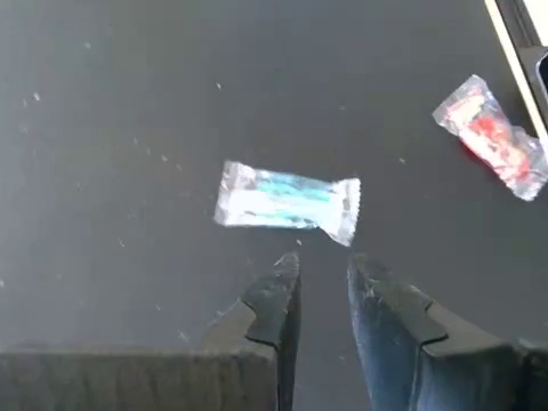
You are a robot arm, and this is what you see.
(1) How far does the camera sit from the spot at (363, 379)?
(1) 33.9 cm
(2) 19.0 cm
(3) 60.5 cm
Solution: (2)
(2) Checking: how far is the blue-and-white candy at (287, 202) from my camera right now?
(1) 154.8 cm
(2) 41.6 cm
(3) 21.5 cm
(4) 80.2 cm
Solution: (3)
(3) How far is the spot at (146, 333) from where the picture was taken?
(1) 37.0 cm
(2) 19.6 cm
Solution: (2)
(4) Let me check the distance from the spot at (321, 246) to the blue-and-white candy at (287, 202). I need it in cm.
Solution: 3.2 cm.
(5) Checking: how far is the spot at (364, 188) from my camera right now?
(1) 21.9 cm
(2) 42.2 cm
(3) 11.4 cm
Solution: (1)
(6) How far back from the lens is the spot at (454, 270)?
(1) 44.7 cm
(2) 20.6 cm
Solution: (2)
